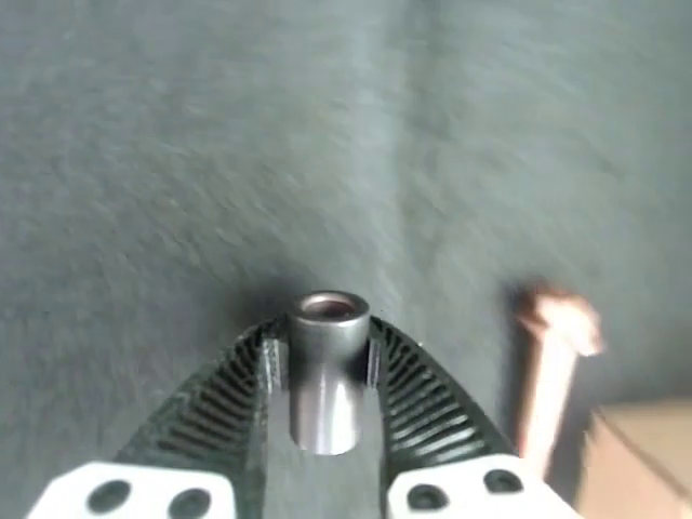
Suppose a half-photo thumbnail must include the copper bolt seen at [551, 368]. Which half, right or left, should it show?
(A) right
(B) left
A
Starting from the centre of the picture, which direction leads toward the copper bolt seen at [551, 368], right or left?
(A) right
(B) left
A
